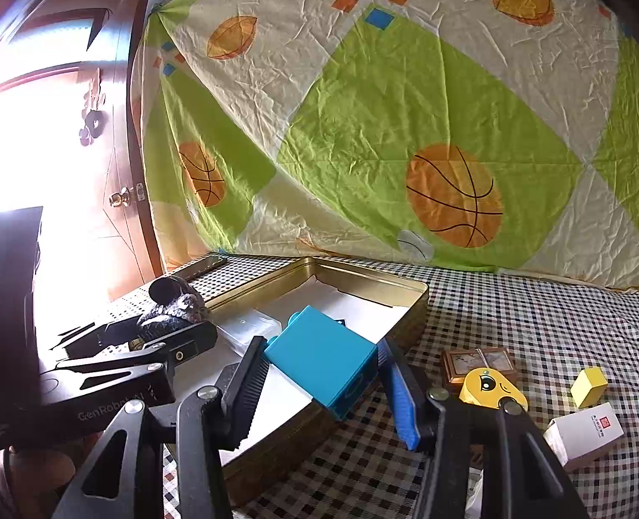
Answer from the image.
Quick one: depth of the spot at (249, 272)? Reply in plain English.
Its depth is about 0.500 meters.
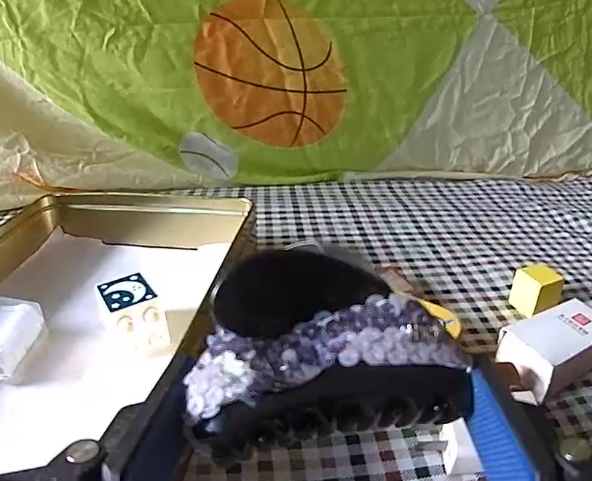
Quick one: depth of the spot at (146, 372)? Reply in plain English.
Its depth is about 0.228 meters.
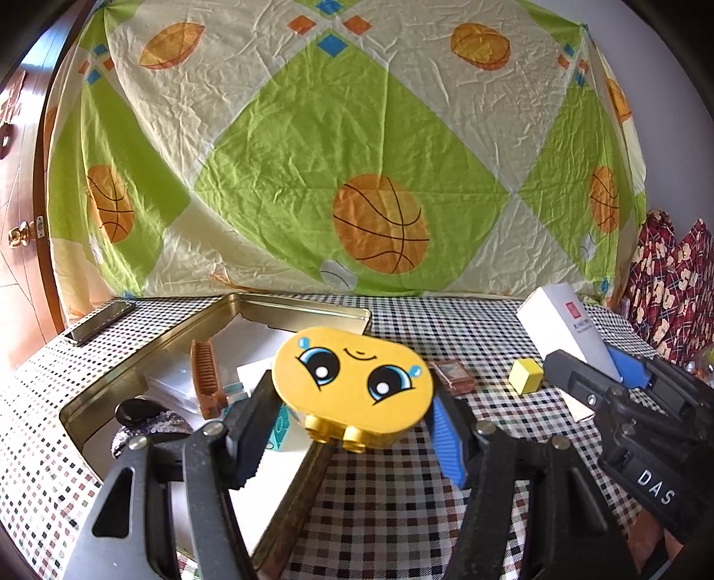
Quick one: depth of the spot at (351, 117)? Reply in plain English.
Its depth is about 0.334 meters.
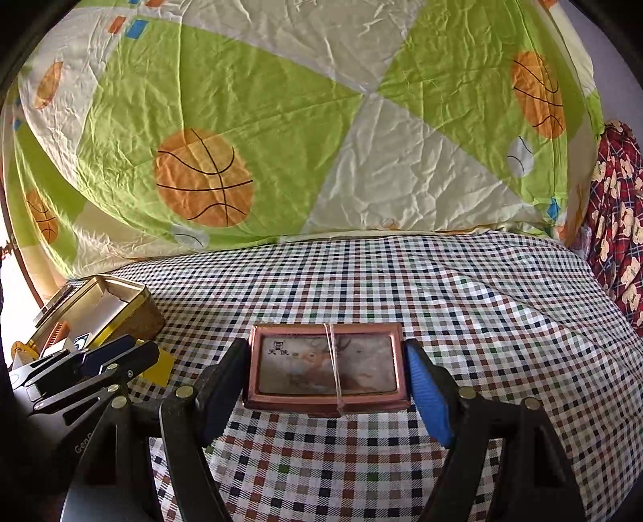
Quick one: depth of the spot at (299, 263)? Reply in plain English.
Its depth is about 0.325 meters.
